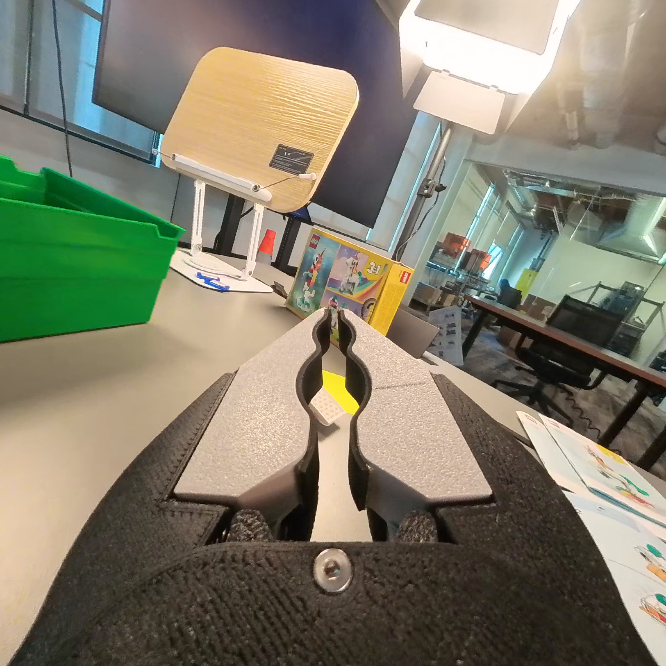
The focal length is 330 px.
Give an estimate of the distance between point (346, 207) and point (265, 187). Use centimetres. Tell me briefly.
roughly 173.6 cm
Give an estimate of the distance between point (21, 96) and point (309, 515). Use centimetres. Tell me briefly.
roughly 297.1 cm
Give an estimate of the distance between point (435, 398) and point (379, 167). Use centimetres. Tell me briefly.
roughly 238.6 cm
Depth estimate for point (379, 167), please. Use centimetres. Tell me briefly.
Maybe 218.8 cm.
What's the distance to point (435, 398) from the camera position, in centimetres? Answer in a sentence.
Point (435, 398) sits about 8.7 cm away.
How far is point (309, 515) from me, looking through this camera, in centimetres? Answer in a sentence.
The depth is 18.9 cm.
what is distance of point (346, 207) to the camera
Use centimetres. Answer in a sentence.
I'd estimate 215.6 cm.
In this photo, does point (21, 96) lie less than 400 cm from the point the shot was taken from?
yes
